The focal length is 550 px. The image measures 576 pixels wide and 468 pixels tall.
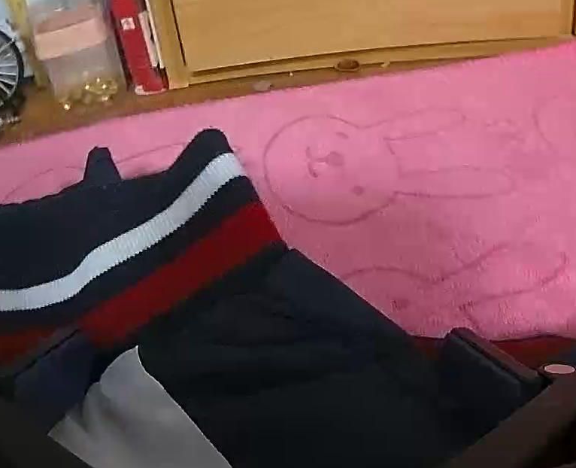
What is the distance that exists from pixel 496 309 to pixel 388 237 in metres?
0.049

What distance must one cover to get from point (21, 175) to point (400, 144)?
18.8cm

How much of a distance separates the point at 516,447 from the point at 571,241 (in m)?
0.137

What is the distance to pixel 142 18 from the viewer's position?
292mm

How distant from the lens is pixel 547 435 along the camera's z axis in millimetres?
70

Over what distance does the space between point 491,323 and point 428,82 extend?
15.8cm

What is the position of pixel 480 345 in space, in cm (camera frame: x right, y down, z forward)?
(4.0, 2.4, 11.3)

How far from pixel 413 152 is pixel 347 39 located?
0.094 meters

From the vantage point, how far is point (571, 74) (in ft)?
0.893

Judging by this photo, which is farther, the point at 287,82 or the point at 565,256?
the point at 287,82

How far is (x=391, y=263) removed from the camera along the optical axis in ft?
0.619

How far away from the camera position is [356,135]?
249 mm

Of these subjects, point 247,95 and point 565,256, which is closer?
point 565,256

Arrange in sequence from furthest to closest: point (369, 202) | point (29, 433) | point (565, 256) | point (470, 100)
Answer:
point (470, 100) → point (369, 202) → point (565, 256) → point (29, 433)

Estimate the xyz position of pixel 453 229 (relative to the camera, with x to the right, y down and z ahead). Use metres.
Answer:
(0.059, -0.001, 0.197)

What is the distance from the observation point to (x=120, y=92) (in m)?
0.319

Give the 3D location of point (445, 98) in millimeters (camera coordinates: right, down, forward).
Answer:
(78, -66, 268)

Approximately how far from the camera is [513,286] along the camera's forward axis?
173 millimetres

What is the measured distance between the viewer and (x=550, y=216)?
0.195 meters

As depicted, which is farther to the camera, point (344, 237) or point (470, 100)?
point (470, 100)

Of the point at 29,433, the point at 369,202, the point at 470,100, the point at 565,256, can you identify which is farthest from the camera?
the point at 470,100

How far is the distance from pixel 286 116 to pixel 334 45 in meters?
0.059

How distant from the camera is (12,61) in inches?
12.40
